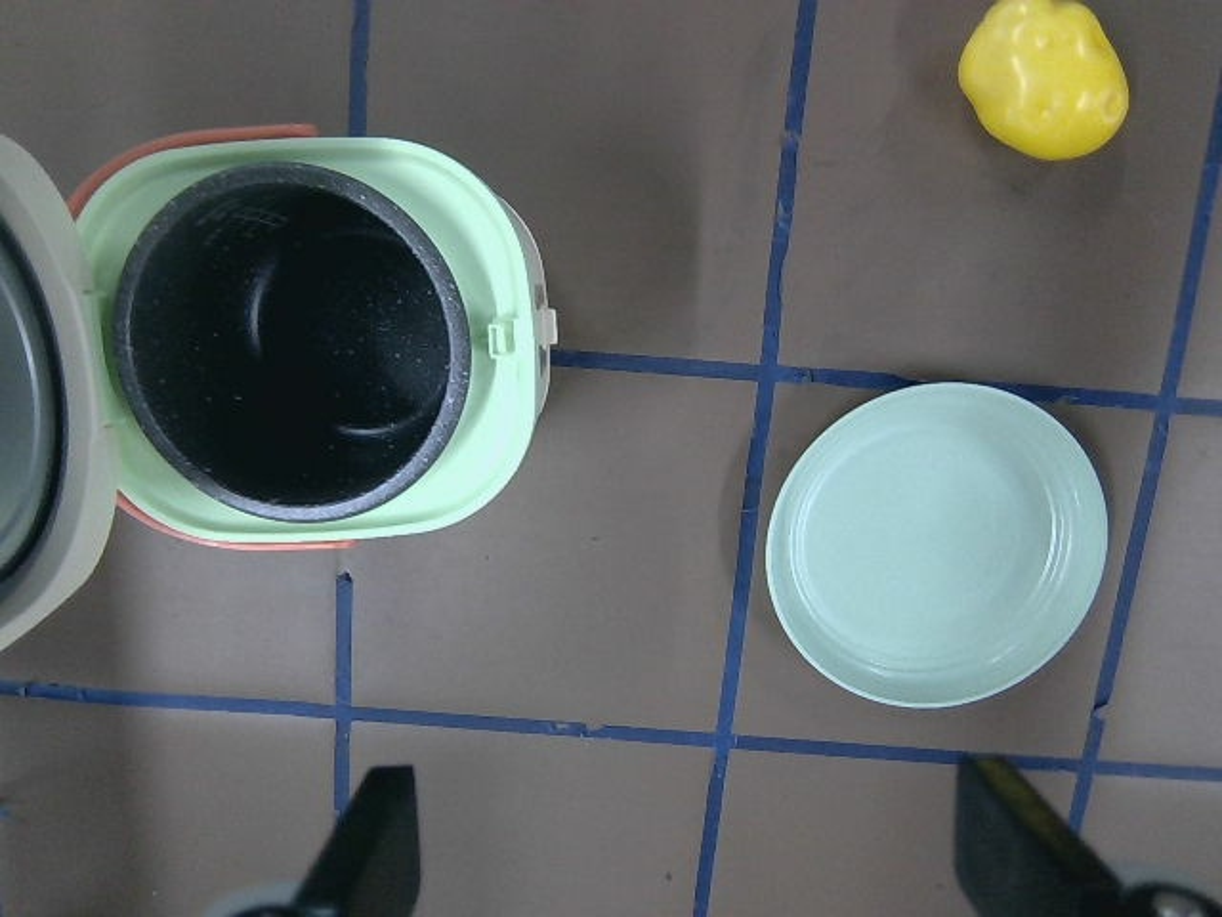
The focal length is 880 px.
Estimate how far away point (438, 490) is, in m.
0.374
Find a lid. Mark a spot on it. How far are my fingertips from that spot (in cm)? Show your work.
Where the fingertips would meet: at (682, 784), depth ~ 16.0 cm
Lid: at (65, 516), depth ~ 32.5 cm
Ahead = object depth - fingertip depth = 32.5 - 16.0 = 16.5 cm
Right of the fingertips ~ -21.7 cm
Down from the fingertips ~ -3.6 cm
Total distance = sqrt(ahead**2 + right**2 + down**2) = sqrt(16.5**2 + (-21.7)**2 + (-3.6)**2) = 27.5 cm
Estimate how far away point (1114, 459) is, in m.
0.534
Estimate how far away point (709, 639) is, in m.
0.561
